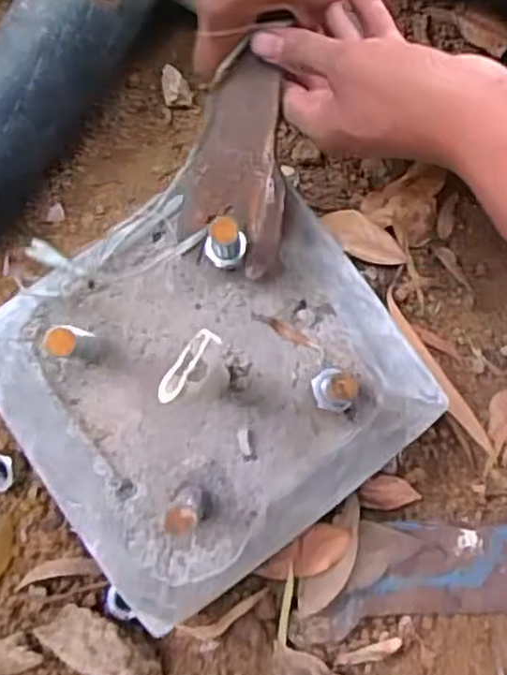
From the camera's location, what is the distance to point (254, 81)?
38.5 centimetres

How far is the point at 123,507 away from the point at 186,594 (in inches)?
2.21

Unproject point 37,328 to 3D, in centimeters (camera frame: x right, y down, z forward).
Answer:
(-11.9, -1.0, 43.5)

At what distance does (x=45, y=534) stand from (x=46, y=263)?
17.8 cm

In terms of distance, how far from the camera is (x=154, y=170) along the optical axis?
0.51 m

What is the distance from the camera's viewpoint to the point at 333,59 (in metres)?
0.34

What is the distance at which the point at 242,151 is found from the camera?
0.40 m

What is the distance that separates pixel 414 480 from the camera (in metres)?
0.48

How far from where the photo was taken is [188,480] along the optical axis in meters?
0.43

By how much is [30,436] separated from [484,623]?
0.968 ft

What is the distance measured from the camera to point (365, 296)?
1.437ft

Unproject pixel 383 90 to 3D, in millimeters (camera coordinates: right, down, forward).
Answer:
(62, -118, 328)

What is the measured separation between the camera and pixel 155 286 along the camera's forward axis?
0.44 metres

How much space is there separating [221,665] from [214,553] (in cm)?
10.8

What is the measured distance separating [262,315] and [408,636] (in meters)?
0.22

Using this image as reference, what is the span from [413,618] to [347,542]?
7.3cm

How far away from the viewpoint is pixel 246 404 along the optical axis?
0.43 m

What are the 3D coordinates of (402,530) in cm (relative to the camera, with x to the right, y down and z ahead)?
(9.3, 11.2, 46.6)
